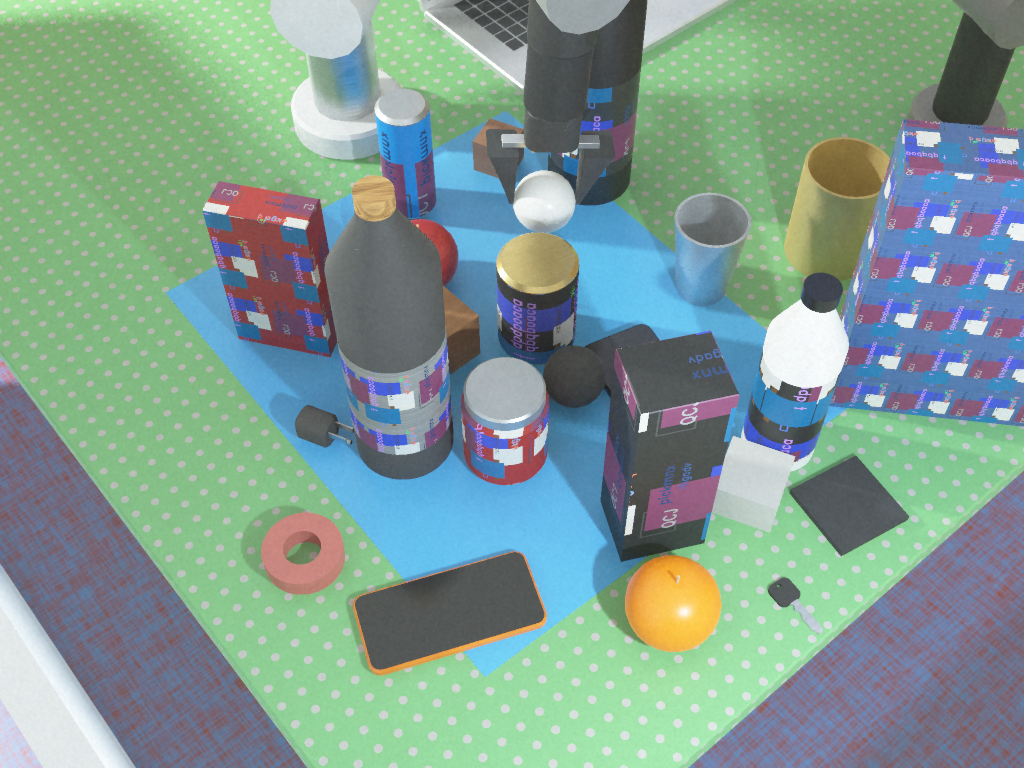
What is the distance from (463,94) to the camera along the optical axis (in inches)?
55.64

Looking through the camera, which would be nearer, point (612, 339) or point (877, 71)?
point (612, 339)

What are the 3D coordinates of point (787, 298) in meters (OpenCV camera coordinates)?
(0.271, -0.084, 1.229)

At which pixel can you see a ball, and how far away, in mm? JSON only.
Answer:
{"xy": [544, 201], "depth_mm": 1160}

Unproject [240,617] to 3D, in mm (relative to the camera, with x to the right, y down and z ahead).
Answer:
(-223, 192, 1026)

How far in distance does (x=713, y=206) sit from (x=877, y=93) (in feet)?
1.147

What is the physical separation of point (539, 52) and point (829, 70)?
21.02 inches

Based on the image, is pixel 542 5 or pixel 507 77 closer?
pixel 542 5

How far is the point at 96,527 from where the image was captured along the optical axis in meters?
1.883

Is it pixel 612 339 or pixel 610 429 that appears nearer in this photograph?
pixel 610 429

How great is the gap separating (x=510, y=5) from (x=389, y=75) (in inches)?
8.00

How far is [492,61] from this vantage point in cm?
142.9

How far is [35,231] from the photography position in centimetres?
128.8

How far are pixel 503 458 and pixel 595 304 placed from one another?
23.5 cm

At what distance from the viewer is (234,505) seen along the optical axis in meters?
1.090

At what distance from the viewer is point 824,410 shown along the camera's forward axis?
1.048 m

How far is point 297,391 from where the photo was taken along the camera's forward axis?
3.816 ft

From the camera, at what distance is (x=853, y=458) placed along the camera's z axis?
3.637 feet
